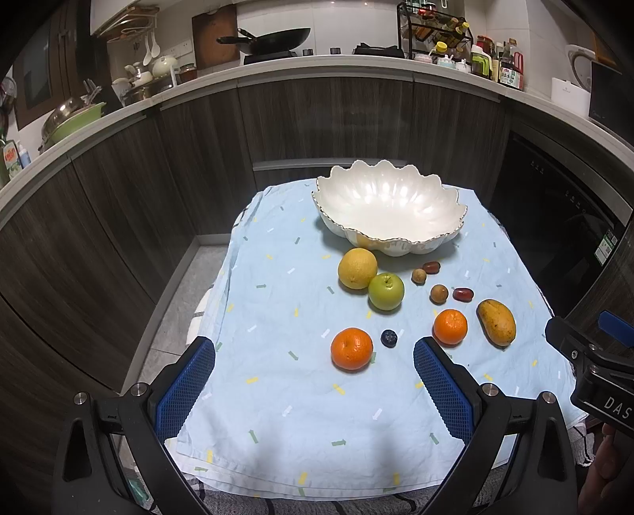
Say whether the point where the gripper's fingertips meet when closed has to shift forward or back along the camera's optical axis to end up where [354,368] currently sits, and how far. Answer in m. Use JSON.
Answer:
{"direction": "forward", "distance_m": 0.114}

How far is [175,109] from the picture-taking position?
2.164 feet

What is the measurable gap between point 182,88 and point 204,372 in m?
0.939

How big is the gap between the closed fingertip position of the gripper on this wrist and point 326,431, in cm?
15.5

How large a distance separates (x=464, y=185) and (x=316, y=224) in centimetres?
74.9

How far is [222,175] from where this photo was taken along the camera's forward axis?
2.889ft

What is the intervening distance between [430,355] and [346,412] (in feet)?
0.584

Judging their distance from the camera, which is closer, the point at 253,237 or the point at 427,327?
the point at 427,327

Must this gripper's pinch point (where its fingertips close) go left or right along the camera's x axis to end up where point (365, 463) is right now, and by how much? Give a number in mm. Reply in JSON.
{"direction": "right", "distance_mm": 51}

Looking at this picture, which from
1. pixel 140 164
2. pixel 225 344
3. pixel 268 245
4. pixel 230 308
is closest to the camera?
pixel 225 344

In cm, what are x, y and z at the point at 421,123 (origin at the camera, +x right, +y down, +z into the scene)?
(36.8, -50.5, 66.9)

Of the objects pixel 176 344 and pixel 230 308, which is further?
pixel 176 344

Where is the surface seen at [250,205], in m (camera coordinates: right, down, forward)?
(-0.138, -0.139, 0.504)

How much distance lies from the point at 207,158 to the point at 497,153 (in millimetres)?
1141

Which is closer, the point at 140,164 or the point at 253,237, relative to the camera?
the point at 253,237

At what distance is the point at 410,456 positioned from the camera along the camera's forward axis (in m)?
0.181

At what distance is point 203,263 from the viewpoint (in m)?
1.119

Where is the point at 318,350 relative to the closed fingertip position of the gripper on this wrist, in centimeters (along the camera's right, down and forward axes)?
(0.5, 6.1, 15.2)

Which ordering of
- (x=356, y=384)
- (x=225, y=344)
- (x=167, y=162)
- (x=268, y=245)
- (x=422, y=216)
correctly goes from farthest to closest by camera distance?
(x=167, y=162) → (x=422, y=216) → (x=268, y=245) → (x=225, y=344) → (x=356, y=384)

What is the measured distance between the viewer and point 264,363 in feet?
0.892

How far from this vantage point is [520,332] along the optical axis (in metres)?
0.256

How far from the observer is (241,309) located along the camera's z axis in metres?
0.327

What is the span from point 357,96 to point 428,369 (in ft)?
2.683

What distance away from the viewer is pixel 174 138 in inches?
29.49

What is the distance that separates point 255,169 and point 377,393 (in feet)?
2.830

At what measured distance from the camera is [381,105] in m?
0.648

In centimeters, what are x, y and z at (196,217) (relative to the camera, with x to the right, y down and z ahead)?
(-55.9, -24.8, 104.2)
